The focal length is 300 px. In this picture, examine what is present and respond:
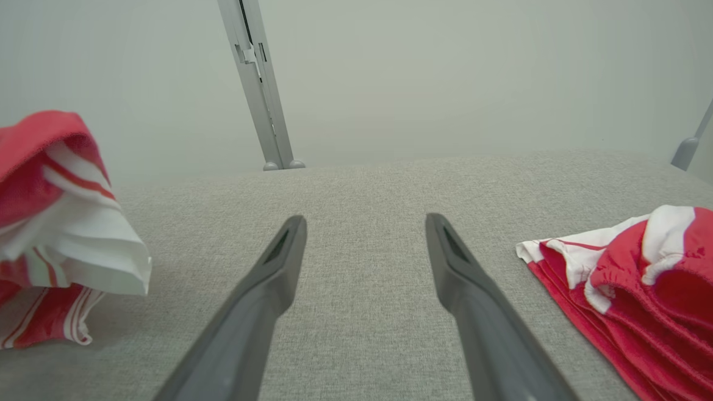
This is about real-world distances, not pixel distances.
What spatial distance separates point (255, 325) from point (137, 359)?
19.2 cm

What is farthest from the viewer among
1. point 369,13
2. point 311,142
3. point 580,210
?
point 311,142

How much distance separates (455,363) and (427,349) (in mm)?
18

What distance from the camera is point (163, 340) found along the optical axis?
8.00 inches

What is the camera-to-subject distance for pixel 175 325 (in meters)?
0.21

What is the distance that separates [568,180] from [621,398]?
0.784 ft

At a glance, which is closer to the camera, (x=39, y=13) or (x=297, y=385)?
(x=297, y=385)

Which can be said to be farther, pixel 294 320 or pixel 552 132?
pixel 552 132

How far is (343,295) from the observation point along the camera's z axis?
221 millimetres

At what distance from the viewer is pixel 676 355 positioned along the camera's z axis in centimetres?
15.2

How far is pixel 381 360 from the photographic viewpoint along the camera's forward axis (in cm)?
18.1

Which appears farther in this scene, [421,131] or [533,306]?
[421,131]

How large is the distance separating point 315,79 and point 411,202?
43.5cm

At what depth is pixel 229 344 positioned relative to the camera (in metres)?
0.06

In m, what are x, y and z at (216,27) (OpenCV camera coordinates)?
(-0.280, -0.346, 0.586)

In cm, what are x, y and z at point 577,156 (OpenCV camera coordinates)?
(29.4, -5.9, 39.5)

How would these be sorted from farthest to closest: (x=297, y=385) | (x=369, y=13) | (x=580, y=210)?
(x=369, y=13) → (x=580, y=210) → (x=297, y=385)

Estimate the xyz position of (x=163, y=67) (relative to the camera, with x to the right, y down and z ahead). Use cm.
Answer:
(-41.8, -28.8, 63.0)

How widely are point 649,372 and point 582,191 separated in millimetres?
202

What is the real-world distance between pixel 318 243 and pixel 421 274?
0.10m

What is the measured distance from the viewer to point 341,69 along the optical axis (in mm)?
618

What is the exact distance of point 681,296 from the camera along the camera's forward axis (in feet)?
0.53

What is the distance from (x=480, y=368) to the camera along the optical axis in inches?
2.55
